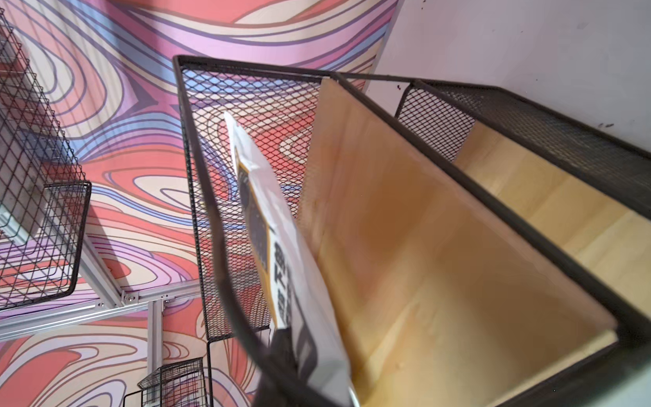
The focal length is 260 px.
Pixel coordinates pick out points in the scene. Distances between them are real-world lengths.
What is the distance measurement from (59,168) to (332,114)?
436mm

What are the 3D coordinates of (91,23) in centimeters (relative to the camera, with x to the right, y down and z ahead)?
(-25.0, -17.9, 25.7)

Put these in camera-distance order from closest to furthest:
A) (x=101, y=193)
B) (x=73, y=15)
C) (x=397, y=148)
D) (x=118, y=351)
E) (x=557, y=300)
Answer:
(x=557, y=300) → (x=397, y=148) → (x=73, y=15) → (x=101, y=193) → (x=118, y=351)

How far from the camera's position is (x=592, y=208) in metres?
0.180

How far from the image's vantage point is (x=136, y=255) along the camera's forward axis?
560 mm

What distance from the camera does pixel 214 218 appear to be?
67 millimetres

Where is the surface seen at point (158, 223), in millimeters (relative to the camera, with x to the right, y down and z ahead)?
(-338, 37, 511)

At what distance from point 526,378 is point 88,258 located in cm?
62.6

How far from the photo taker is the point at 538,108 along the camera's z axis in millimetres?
208

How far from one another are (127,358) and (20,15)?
647mm

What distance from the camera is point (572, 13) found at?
192 mm

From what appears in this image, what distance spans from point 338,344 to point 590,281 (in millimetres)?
66

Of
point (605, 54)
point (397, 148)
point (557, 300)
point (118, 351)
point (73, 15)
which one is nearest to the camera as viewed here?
point (557, 300)

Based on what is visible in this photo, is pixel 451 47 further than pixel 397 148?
Yes

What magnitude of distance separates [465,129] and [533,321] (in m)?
0.206

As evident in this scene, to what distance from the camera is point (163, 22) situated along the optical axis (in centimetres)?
27.9

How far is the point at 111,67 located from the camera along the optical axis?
0.957ft

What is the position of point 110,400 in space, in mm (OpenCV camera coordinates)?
(-463, 396, 546)

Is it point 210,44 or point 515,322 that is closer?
point 515,322

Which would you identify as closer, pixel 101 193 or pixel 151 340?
pixel 101 193

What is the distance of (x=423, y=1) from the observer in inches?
11.85

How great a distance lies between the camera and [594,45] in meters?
0.184

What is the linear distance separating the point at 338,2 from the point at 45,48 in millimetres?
334
